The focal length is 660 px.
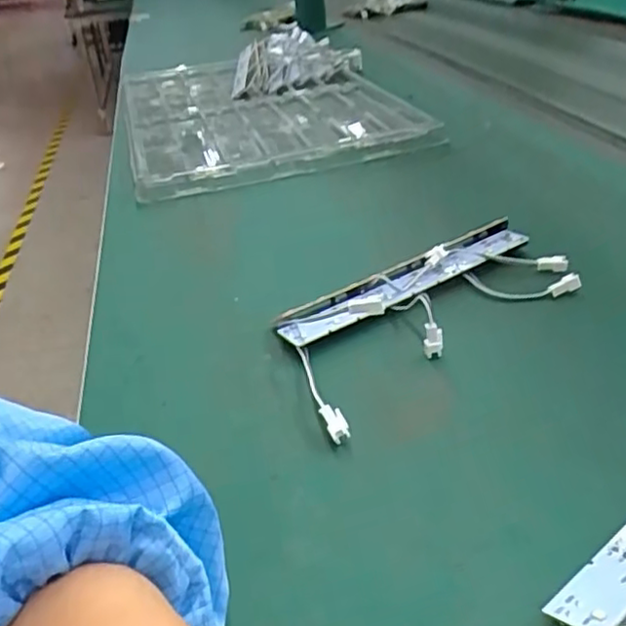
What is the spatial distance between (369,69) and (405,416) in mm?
771

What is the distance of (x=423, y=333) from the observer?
394 millimetres

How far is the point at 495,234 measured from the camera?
0.479m

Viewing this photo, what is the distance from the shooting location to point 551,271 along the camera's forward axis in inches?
17.39

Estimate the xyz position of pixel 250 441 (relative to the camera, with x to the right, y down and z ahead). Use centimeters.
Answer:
(-3.3, 6.7, 35.0)

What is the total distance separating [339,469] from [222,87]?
82.8 cm

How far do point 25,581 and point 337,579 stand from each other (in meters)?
0.121

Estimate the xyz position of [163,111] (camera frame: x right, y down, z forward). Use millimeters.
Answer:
(-192, -258, 853)

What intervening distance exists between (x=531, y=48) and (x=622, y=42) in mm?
178

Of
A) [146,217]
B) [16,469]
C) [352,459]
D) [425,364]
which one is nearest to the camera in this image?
[16,469]

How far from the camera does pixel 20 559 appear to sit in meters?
0.182

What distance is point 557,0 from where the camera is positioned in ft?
4.417

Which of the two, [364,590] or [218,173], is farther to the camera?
[218,173]

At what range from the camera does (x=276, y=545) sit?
28.0 centimetres

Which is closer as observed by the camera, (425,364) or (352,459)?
(352,459)

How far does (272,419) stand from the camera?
0.356m

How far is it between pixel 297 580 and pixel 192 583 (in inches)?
2.07

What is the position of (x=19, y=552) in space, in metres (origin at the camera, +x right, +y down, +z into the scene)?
(-0.080, 0.065, 0.182)

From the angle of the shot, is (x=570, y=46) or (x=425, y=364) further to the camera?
(x=570, y=46)

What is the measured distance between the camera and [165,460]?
23.3cm

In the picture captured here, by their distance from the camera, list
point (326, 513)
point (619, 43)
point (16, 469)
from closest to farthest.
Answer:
point (16, 469) → point (326, 513) → point (619, 43)

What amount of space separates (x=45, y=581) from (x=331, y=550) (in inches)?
4.73

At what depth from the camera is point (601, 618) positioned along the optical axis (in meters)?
0.226
